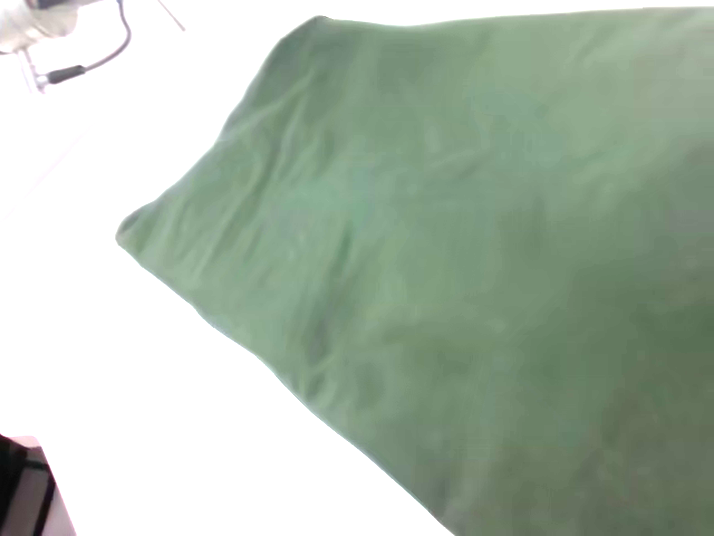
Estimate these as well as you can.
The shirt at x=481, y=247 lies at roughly 0.27 metres from the camera.
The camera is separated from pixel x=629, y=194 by 0.24 metres.
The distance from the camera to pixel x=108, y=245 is 0.55 metres.
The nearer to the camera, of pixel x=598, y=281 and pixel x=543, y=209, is pixel x=598, y=281.
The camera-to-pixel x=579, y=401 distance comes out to 0.21 metres.
